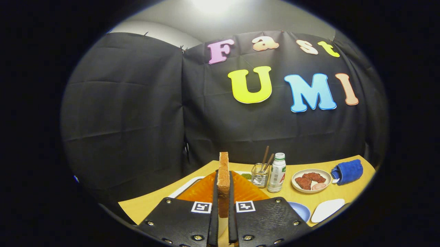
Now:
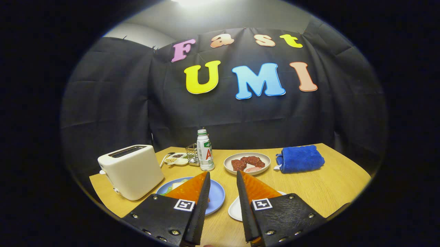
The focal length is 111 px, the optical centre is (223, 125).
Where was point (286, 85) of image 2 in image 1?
[335, 98]
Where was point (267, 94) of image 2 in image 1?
[321, 108]
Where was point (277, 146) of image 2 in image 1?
[326, 160]
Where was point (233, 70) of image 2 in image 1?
[285, 78]
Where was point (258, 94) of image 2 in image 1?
[313, 107]
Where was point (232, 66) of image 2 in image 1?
[282, 74]
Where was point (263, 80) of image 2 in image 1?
[316, 92]
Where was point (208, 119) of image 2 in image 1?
[260, 133]
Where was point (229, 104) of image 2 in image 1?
[283, 117]
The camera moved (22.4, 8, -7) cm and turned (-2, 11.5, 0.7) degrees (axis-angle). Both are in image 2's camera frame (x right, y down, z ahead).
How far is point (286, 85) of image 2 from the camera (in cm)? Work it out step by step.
Same point in image 1: (335, 98)
Lens distortion: too large to triangulate
Depth ≈ 61.3 cm
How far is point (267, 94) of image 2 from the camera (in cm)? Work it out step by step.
Same point in image 1: (321, 108)
Lens distortion: too large to triangulate
Depth ≈ 66.6 cm
